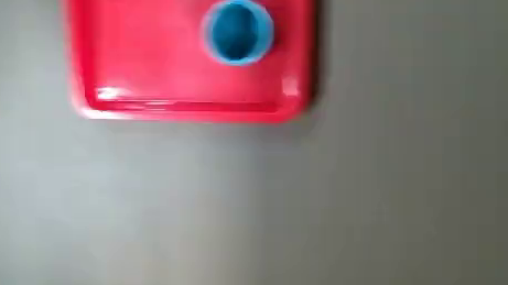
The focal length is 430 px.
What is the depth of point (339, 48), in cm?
53.6
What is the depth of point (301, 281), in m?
0.62
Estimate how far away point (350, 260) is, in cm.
59.4
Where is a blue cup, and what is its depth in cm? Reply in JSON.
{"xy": [237, 22], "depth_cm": 54.9}
